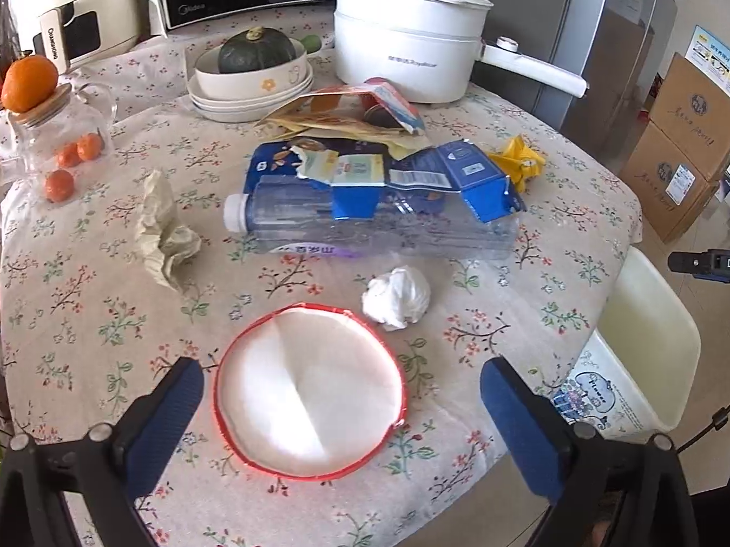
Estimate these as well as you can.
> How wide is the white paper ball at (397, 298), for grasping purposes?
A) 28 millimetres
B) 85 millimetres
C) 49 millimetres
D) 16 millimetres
C
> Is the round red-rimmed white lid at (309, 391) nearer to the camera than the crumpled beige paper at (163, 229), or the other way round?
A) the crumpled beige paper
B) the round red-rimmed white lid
B
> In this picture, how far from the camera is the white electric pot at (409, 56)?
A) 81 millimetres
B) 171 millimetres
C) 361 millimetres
C
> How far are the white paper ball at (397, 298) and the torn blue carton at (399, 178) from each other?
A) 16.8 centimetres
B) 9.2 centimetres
B
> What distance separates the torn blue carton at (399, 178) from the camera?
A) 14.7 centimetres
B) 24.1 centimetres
B
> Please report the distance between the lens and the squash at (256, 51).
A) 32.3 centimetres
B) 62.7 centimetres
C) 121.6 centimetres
A
